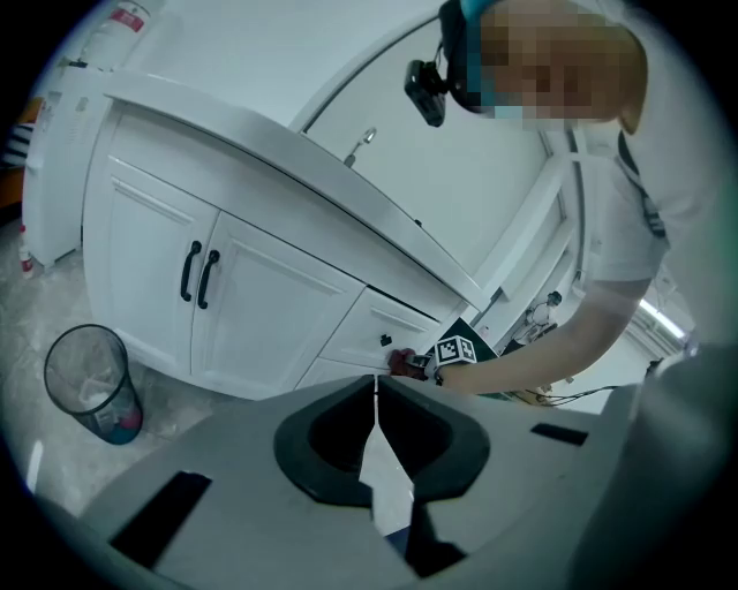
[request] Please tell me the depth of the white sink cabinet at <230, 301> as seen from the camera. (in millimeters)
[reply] Approx. 276mm
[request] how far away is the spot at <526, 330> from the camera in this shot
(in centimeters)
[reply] Approx. 165.8cm
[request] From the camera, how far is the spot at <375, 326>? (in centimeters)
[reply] Approx. 43.4cm
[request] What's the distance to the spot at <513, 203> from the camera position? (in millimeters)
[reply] Approx. 1067mm
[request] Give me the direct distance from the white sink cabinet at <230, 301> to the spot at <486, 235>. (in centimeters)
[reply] Approx. 153.0cm
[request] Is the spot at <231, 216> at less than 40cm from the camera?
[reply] Yes
